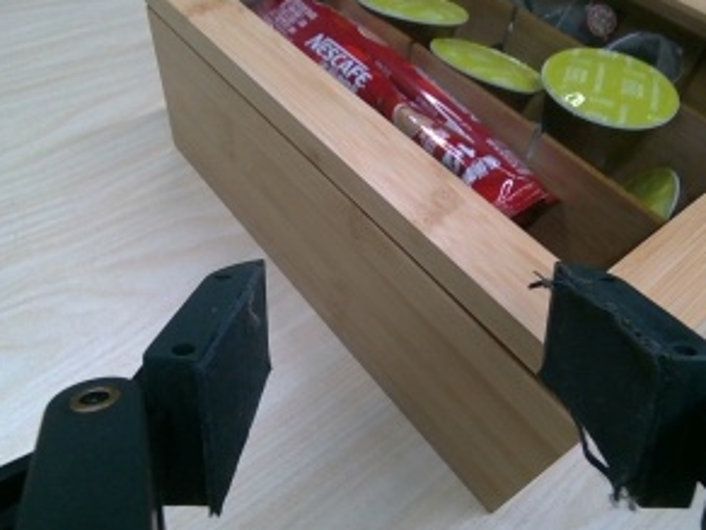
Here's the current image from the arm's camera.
Out of pixel (373, 289) and pixel (550, 64), closest to the camera is pixel (373, 289).
The estimated depth of pixel (695, 68) from the camera is 26 centimetres.
Checking pixel (6, 189) against pixel (226, 303), the farther from the camera turns out to be pixel (6, 189).
